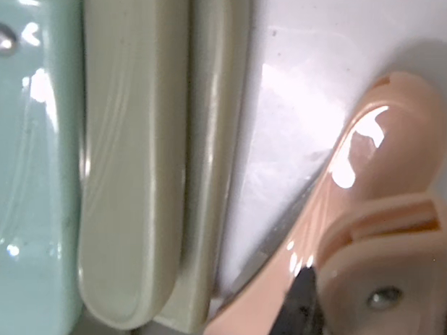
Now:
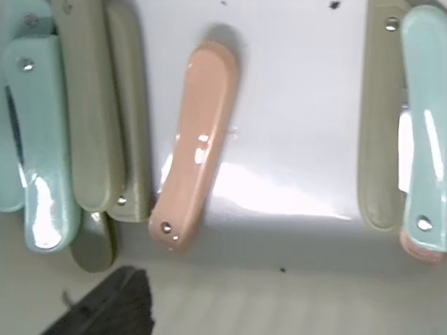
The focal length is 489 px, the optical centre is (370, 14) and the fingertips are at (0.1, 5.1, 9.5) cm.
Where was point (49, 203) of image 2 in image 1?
[28, 286]
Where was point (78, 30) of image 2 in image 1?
out of view
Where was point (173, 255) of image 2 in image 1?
out of view
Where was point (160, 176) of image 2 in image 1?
[240, 259]
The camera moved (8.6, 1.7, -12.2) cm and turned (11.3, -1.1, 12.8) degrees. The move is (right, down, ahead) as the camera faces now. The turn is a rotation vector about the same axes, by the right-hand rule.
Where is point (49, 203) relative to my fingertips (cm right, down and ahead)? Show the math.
Match in image 1: (28, 286)
Lens distortion: small
Without the rotation = (28, 286) rotated by (-11.3, 1.1, -12.8) degrees = (78, 509)
Disparity in y = 509 - 203 = 306 px
Pixels from centre = 509 - 14 = 495 px
Depth = (focal length * move down - pixels from centre * move ahead) / disparity = (489 * 1.7 - 495 * (-12.2)) / 306 = (831.3 - (-6039)) / 306 = 6870.3 / 306 = 22.5 cm
Right of the camera ~ -14.9 cm
Down from the camera ~ 8.1 cm
From the fingertips = (right, down, depth) - fingertips = (-14.9, 8.1, 22.5) - (0.1, 5.1, 9.5) = (-15.0, 3.0, 13.0) cm
Would the fingertips close on that exact spot? no
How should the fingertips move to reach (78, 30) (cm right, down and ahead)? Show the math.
Match in image 1: out of view, so can't triangulate
Depth ~ 21.3 cm
Right of the camera = (x - centre x) * depth / focal length = (78 - 370) * 21.3 / 489 = -12.7 cm
Down from the camera = (y - centre y) * depth / focal length = (30 - 14) * 21.3 / 489 = 0.7 cm
From the fingertips = (right, down, depth) - fingertips = (-12.7, 0.7, 21.3) - (0.1, 5.1, 9.5) = (-12.8, -4.4, 11.8) cm
Would the fingertips close on that exact spot? no
